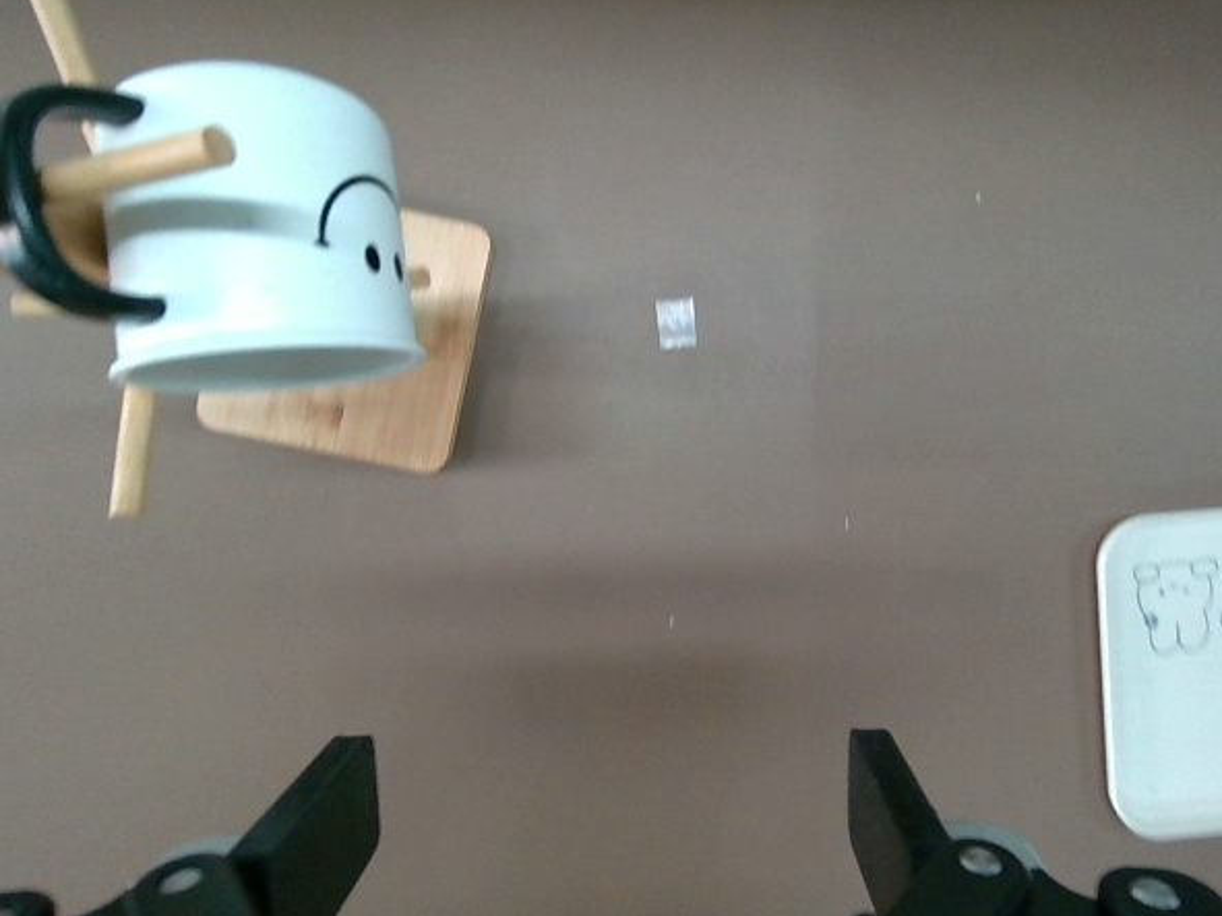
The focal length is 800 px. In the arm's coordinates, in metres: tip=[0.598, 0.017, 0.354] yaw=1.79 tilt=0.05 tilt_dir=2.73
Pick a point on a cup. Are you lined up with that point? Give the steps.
Cup: at (259, 278)
Spot straight below the gripper: (638, 514)
Gap right in the picture ≈ -0.105 m
Gap up in the picture ≈ 0.111 m
Picture right, in the arm's axes = (cos(yaw), sin(yaw)) = (cos(1.79), sin(1.79)) = (-0.217, 0.976)
Picture up, in the arm's axes = (-sin(yaw), cos(yaw)) = (-0.976, -0.217)
Move = gap right × picture right + gap up × picture up = -0.105 × (-0.217, 0.976) + 0.111 × (-0.976, -0.217) = (-0.086, -0.127) m
Target = tip + move = (0.598, 0.017) + (-0.086, -0.127) = (0.512, -0.110) m
Distance to move = √((-0.086)² + (-0.127)²) = 0.153 m
Lined up (within 0.02 m)? 0.153 ≥ 0.02, so no
